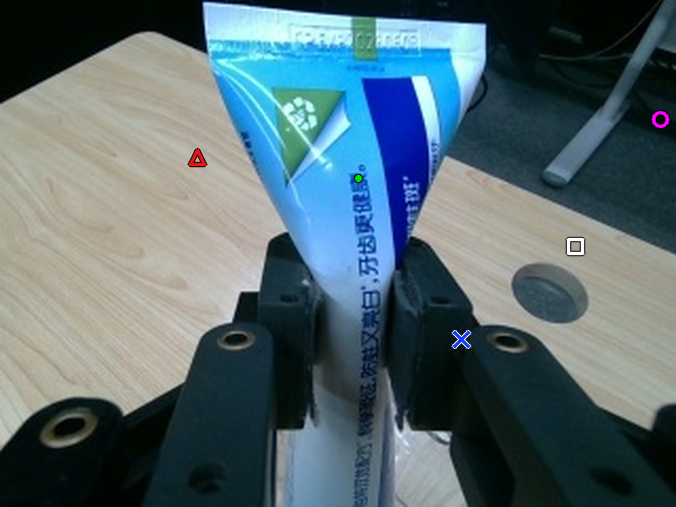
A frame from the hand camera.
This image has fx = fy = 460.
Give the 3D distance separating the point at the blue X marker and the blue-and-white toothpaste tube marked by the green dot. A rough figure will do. 34 mm.
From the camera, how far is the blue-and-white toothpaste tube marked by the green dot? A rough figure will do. 85 mm.
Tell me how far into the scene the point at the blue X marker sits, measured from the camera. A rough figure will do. 78 mm.
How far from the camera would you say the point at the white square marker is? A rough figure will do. 350 mm.
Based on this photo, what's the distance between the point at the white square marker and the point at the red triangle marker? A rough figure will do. 320 mm.
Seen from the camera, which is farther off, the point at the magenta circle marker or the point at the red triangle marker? The point at the magenta circle marker.
